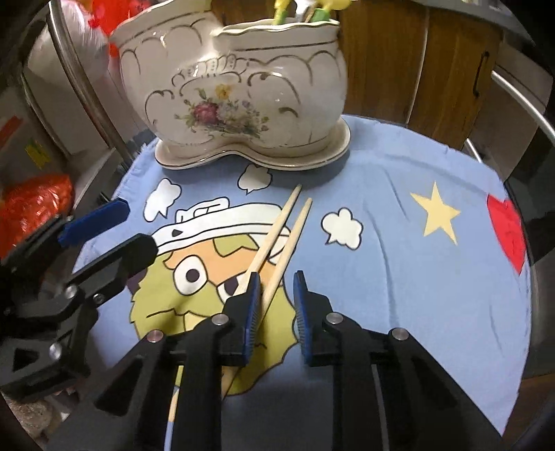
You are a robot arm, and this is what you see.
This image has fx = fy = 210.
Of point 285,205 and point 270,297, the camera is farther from point 285,205.
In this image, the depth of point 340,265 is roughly 5.1 in.
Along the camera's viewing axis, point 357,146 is 6.9 in out.
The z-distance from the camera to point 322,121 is 5.0 in.
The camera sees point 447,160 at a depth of 6.3 in.
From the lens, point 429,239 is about 5.0 in away.
